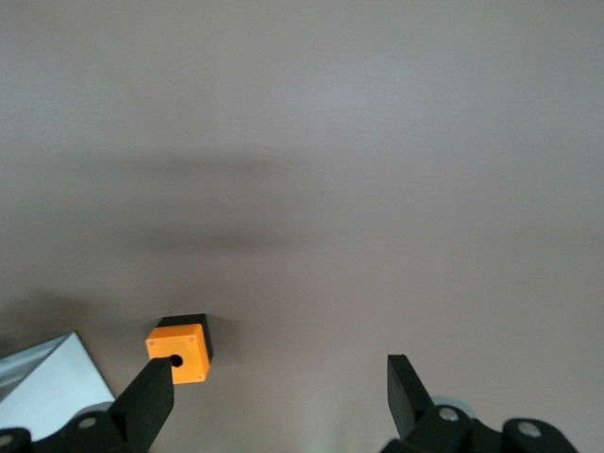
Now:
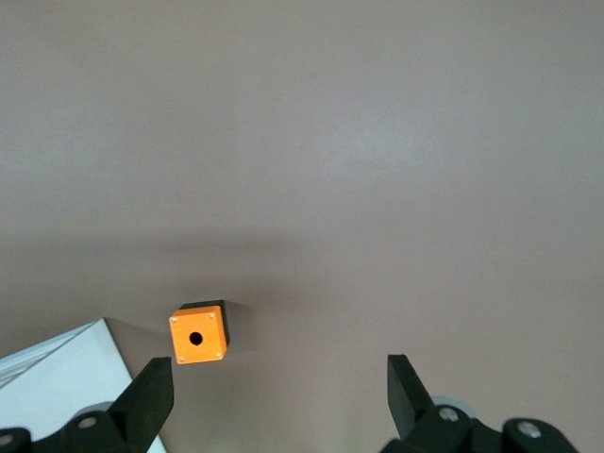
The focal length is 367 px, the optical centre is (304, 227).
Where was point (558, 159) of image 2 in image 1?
[578, 170]
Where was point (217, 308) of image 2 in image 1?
[198, 326]
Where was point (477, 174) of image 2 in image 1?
[487, 184]
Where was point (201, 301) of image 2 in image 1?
[181, 315]
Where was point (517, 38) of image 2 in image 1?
[550, 25]
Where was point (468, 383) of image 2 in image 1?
[459, 394]
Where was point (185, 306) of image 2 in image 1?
[163, 321]
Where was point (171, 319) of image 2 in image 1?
[148, 341]
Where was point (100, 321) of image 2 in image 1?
[72, 335]
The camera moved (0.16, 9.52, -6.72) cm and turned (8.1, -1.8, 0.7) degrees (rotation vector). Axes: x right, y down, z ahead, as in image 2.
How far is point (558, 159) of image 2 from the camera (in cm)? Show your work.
Same point in image 1: (578, 170)
Lens distortion: small
Without the rotation = (578, 170) rotated by (-8.1, 1.8, -0.7) degrees = (592, 218)
Disparity in y = 218 - 159 = 59 px
Pixels from centre = 218 - 227 = -9 px
Depth = (focal length * move down - pixels from centre * move ahead) / disparity = (367 * 9.52 - (-9) * (-6.72)) / 59 = (3493.84 - 60.48) / 59 = 3433.36 / 59 = 58.2 cm
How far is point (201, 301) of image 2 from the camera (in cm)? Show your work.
Same point in image 1: (181, 315)
Lens distortion: small
Without the rotation = (181, 315) rotated by (-8.1, 1.8, -0.7) degrees = (190, 372)
Disparity in y = 372 - 301 = 71 px
Pixels from centre = 372 - 227 = 145 px
Depth = (focal length * move down - pixels from centre * move ahead) / disparity = (367 * 9.52 - 145 * (-6.72)) / 71 = (3493.84 - (-974.4)) / 71 = 4468.24 / 71 = 62.9 cm
